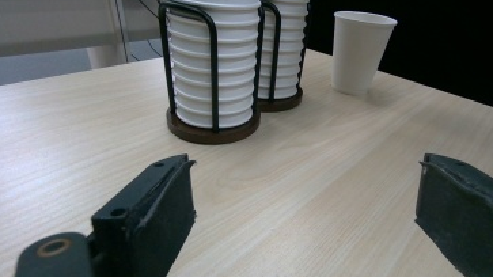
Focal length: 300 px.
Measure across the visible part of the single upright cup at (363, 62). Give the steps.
Physical size: about 11.9 cm
Opposite edges: (362, 96), (366, 13)
Apparent size = sqrt((366 - 362)^2 + (96 - 13)^2) = 83 px
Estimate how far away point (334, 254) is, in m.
0.203
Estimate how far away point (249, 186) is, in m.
0.251
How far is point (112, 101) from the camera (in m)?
0.346
